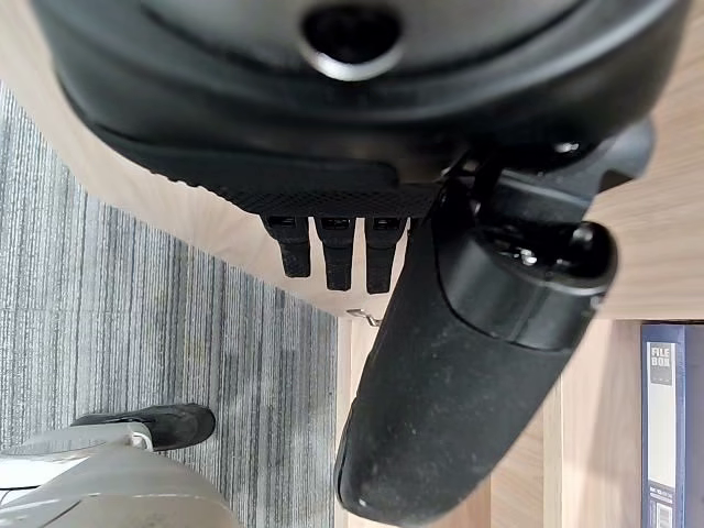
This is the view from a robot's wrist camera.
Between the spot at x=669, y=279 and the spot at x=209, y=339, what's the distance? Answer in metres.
0.592 m

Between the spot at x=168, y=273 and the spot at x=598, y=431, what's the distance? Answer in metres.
0.606 m

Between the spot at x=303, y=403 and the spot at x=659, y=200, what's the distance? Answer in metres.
0.621 m

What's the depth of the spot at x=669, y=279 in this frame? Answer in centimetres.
18.6 cm

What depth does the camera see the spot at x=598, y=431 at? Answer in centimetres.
29.3 cm

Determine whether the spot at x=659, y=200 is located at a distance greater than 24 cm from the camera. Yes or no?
no

